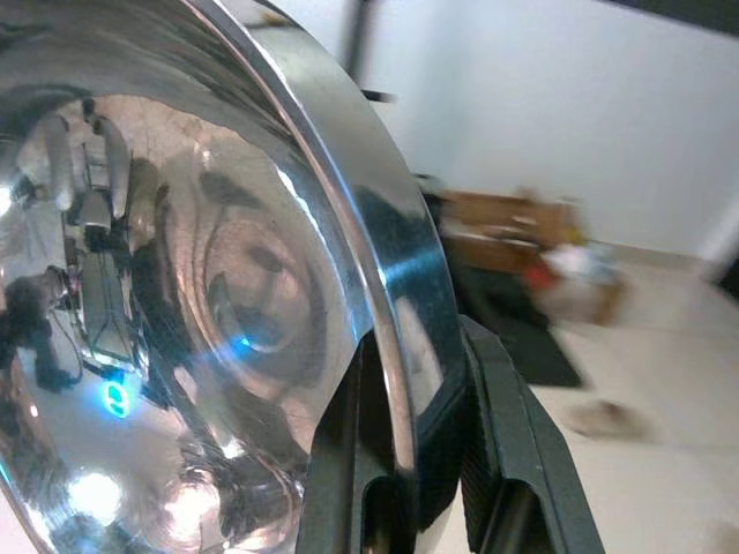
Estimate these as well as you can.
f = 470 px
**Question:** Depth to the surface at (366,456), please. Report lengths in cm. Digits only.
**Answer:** 6.4

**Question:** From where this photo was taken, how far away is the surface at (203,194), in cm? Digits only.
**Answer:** 12.0

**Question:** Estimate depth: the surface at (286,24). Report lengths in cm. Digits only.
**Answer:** 6.9

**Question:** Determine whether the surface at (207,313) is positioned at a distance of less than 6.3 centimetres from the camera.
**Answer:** no

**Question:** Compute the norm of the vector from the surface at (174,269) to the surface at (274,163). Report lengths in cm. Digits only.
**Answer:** 5.3

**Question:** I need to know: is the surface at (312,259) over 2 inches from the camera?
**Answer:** yes

